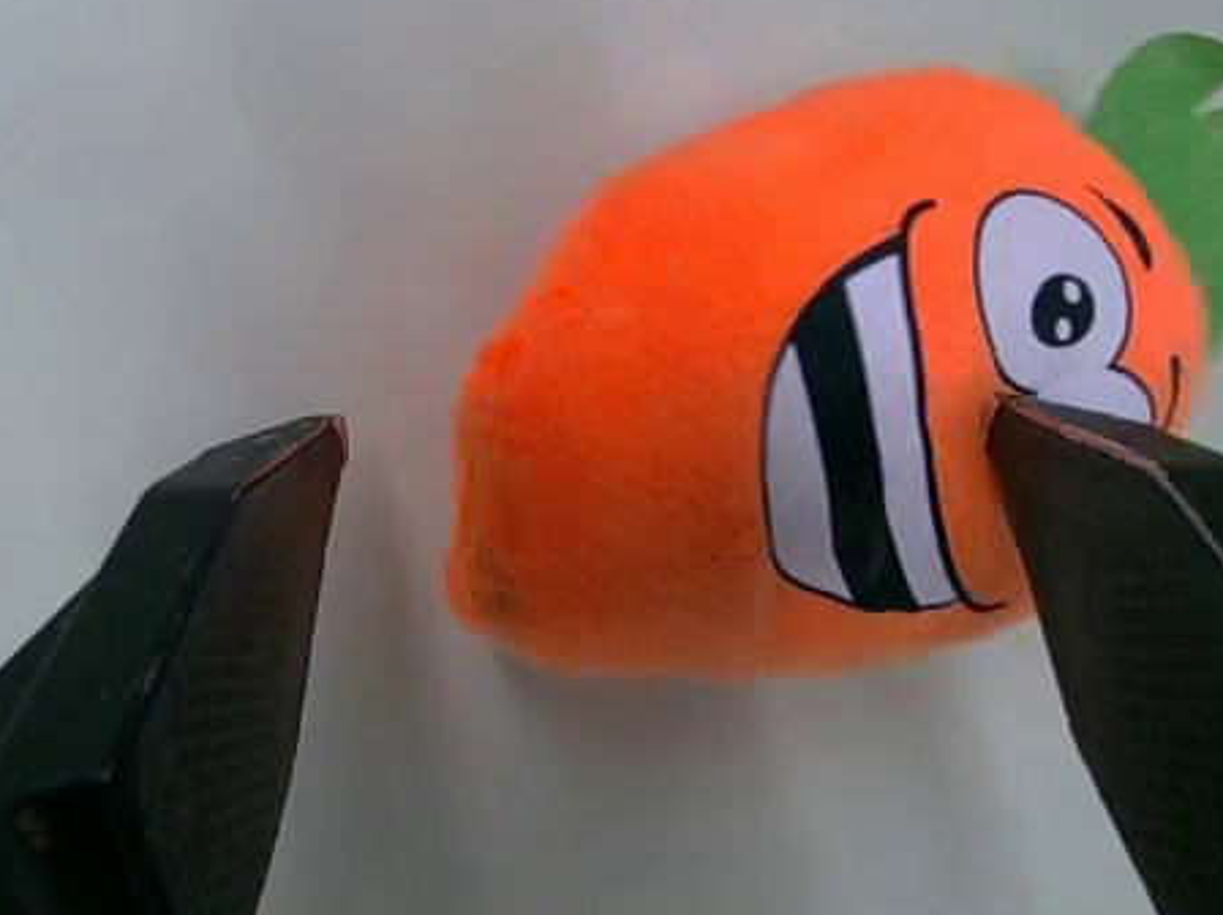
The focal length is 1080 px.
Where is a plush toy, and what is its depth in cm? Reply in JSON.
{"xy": [728, 409], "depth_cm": 10.2}
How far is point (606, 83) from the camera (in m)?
0.14
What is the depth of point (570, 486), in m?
0.10
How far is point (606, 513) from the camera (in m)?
0.10
